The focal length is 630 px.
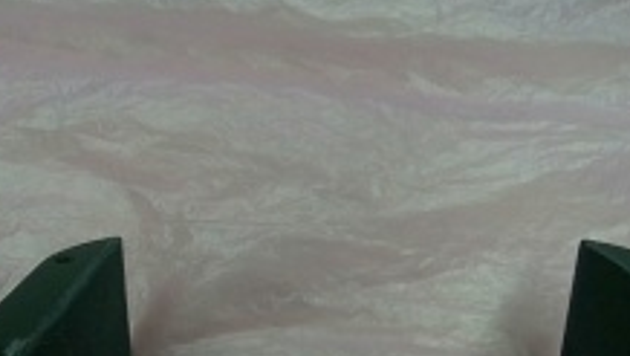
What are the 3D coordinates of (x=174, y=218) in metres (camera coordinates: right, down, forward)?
(-0.029, 0.009, 0.130)

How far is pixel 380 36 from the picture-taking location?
15.5 cm

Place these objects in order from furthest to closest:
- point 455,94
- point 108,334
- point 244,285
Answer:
1. point 455,94
2. point 244,285
3. point 108,334

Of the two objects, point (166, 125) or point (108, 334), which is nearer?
point (108, 334)

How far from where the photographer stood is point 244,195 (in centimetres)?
13.2

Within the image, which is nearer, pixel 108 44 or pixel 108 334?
pixel 108 334

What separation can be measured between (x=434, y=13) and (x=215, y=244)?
0.080 meters

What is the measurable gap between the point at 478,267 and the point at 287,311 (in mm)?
40

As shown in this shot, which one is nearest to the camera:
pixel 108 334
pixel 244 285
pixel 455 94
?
pixel 108 334

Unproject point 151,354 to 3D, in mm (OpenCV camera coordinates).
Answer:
(-29, 31, 108)

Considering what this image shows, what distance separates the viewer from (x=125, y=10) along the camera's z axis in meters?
0.156

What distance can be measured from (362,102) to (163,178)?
0.048 m

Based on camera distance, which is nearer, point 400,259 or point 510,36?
point 400,259

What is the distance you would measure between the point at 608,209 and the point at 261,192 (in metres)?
0.075

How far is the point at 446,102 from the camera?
14.7 cm

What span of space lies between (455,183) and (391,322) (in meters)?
0.034

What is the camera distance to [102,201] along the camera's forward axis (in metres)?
0.132

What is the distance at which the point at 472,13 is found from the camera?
16.1 centimetres

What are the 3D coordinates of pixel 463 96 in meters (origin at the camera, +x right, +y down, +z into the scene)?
(0.034, -0.018, 0.148)

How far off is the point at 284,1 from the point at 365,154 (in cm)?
4.7

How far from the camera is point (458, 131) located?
0.468 ft

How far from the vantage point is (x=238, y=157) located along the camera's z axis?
137mm

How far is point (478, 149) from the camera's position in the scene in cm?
14.1
